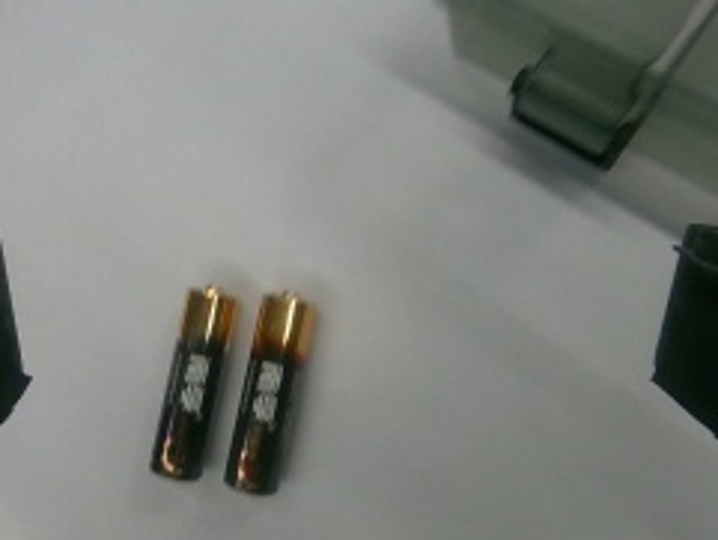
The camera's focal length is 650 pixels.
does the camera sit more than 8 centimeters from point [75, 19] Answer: yes
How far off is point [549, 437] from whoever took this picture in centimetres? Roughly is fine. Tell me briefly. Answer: 16 centimeters.
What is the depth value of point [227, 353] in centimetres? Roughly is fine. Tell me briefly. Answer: Somewhere near 17 centimeters.
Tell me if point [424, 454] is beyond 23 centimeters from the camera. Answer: no
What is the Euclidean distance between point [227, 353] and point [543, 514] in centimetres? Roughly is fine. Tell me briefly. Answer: Somewhere around 9 centimeters.
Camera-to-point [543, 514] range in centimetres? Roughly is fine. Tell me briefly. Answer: 16 centimeters or so.
